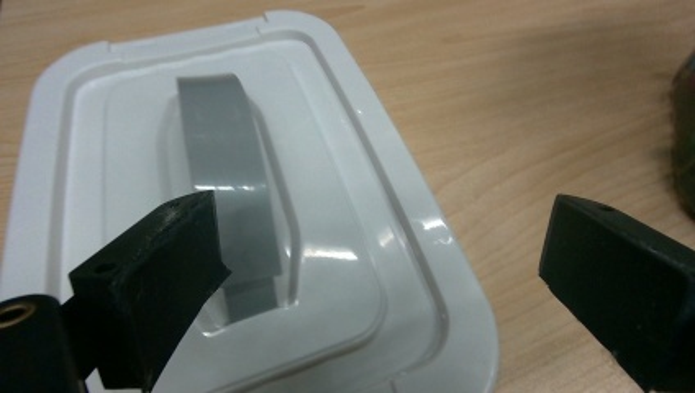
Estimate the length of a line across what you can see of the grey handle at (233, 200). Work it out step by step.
Actual size ≈ 9.3 cm
Edge pixels: (212, 78), (254, 315)
Apparent size = sqrt((254 - 212)^2 + (315 - 78)^2) = 241 px
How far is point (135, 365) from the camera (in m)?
0.064
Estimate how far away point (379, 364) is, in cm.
13.1
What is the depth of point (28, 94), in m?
0.201
